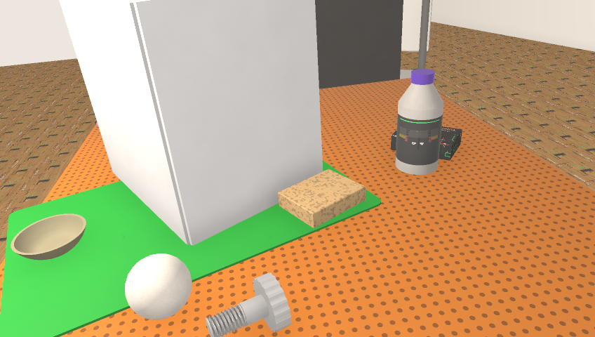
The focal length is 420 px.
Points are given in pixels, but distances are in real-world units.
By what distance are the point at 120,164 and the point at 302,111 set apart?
0.276 m

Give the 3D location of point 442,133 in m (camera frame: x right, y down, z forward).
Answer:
(0.221, -0.053, 0.644)

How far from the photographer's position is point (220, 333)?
0.344 meters

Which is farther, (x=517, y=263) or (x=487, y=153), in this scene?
(x=487, y=153)

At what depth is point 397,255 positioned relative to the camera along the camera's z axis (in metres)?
0.444

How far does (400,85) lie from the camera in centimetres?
95.2

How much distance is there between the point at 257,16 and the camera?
1.438ft

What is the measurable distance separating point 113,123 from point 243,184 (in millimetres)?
199

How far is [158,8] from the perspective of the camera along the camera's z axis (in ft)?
1.220

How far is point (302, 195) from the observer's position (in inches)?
20.39

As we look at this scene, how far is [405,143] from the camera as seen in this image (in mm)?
579

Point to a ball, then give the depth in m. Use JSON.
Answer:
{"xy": [158, 286], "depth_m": 0.356}

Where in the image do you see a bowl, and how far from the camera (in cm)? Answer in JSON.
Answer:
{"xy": [49, 236], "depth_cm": 50.5}

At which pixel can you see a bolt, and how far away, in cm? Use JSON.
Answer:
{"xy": [255, 309], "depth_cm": 35.1}

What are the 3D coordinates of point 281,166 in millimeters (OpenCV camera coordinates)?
(-20, -3, 529)

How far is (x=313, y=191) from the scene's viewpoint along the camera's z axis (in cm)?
52.5

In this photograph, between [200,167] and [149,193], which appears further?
[149,193]

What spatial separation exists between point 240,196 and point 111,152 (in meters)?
0.242

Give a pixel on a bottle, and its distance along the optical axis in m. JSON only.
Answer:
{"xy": [419, 125], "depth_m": 0.557}

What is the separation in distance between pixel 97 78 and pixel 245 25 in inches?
8.83

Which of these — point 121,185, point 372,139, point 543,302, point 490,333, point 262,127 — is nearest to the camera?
point 490,333
